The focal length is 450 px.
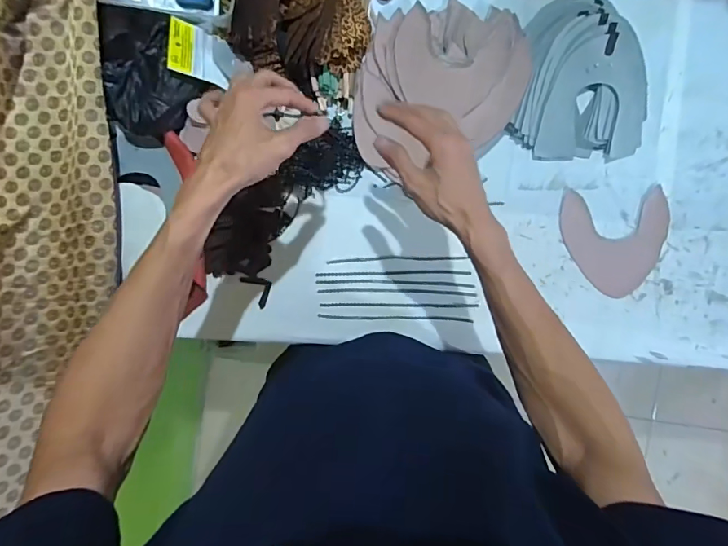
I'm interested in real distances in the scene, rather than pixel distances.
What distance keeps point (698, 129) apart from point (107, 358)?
825mm

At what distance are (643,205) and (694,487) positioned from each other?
1.30 meters

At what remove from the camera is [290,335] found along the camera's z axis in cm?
69.0

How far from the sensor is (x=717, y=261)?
669 millimetres

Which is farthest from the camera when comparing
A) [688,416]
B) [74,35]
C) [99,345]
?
[688,416]

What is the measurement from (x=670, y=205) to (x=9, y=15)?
95.8cm

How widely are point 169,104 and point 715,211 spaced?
32.01 inches

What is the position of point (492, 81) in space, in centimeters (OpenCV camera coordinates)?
(18.3, -27.1, 63.2)

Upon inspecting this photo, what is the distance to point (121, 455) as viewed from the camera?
1.217 feet

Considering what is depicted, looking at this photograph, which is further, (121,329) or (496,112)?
(496,112)

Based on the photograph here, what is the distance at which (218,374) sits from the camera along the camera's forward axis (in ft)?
4.83

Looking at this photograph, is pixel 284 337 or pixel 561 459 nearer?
pixel 561 459

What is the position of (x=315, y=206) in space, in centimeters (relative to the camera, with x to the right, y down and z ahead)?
(-7.1, -10.0, 68.6)

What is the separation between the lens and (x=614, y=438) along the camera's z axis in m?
0.35

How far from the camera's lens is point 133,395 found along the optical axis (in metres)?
0.38

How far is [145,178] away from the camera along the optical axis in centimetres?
67.3

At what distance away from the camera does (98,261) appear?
0.63 m

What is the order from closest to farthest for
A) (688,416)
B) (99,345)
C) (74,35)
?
(99,345)
(74,35)
(688,416)

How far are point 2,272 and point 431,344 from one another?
58.5cm

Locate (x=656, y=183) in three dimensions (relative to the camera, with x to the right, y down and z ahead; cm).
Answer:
(44.8, -13.7, 66.8)

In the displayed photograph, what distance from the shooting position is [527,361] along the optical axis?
0.41 m

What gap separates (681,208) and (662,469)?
3.930 feet

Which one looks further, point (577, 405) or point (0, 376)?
point (0, 376)
